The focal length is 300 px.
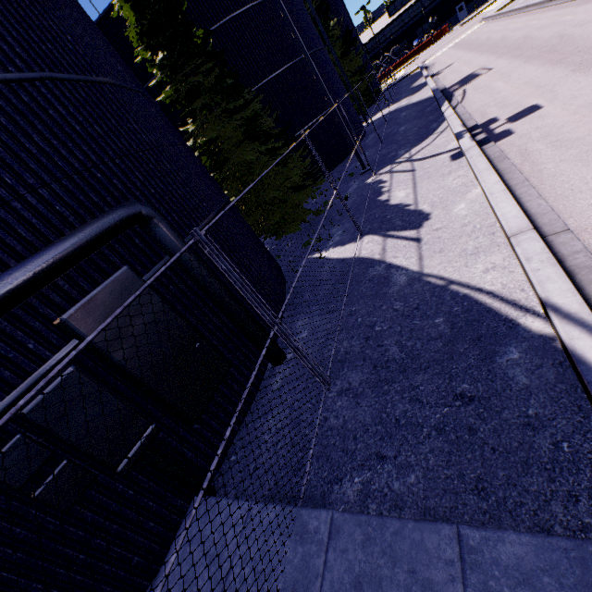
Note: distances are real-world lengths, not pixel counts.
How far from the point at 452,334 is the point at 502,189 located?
344 centimetres

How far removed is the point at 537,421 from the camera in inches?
124

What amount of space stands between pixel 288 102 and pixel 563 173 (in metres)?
15.4

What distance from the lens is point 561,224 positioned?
4625mm

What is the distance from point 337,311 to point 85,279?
4471mm

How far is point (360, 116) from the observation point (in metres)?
34.4

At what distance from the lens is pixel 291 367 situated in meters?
5.82

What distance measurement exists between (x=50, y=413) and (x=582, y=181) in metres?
8.61

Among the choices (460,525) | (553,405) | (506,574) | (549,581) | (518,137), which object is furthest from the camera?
(518,137)

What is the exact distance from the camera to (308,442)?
4.25 m

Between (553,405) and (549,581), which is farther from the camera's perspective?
(553,405)

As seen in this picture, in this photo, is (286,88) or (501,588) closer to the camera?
(501,588)

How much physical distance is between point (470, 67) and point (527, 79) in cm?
1060

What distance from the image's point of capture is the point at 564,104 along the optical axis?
25.1 feet

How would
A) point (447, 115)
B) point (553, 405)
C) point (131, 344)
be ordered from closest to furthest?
point (553, 405), point (131, 344), point (447, 115)

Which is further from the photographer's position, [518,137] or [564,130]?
[518,137]

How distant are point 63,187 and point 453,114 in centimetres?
1358

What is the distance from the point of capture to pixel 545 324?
3.88 metres

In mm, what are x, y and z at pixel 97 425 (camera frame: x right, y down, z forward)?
(-2402, 1562, 3584)

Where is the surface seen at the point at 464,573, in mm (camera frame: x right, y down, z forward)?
(1310, 2150, 2297)

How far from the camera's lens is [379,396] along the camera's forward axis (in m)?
4.20

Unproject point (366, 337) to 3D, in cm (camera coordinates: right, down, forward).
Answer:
(127, 74, 530)

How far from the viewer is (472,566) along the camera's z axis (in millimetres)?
2301
